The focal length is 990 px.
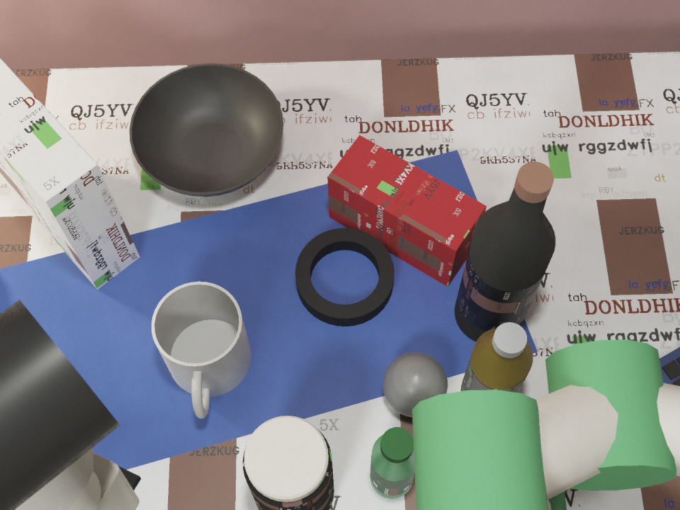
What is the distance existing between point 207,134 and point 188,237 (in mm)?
136

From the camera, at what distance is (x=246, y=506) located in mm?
1005

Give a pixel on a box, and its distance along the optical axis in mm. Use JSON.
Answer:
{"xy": [60, 184], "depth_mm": 924}

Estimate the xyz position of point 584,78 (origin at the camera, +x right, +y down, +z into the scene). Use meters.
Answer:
(0.300, -0.217, 1.220)

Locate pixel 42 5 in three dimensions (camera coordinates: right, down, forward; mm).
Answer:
(-405, -340, 1353)

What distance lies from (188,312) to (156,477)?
17.3 cm

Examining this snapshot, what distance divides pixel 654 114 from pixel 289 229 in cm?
46.2

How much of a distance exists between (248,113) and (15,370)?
72.4 cm

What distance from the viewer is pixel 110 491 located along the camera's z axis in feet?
2.111

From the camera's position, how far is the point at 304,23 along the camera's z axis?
1403 millimetres

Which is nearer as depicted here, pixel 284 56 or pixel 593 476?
pixel 593 476

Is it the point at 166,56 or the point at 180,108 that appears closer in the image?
the point at 180,108

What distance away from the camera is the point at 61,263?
3.675 ft

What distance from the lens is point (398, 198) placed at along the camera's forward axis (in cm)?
104.4

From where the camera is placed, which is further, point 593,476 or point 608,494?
point 608,494

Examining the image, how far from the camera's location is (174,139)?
118.1cm

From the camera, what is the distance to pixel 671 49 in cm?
148.2

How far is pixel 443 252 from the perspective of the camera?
1039mm

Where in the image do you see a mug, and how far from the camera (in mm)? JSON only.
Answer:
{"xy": [202, 337], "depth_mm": 1077}
